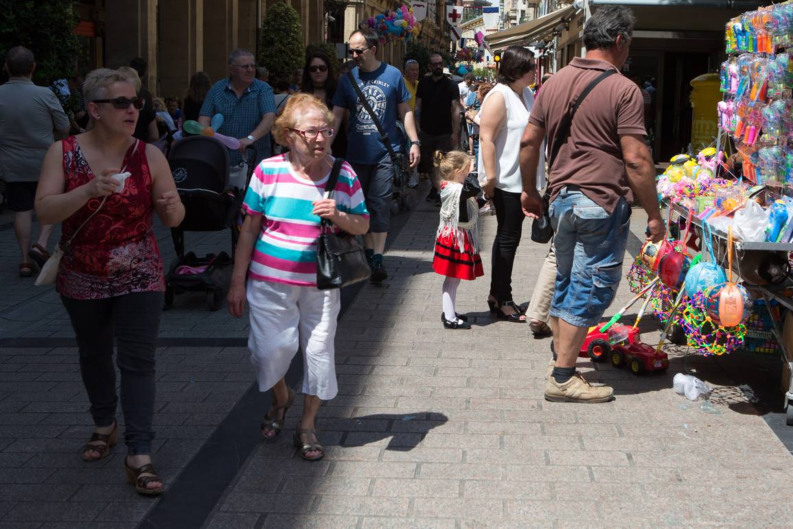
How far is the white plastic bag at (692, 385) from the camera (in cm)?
519.5
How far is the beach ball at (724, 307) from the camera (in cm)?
471.5
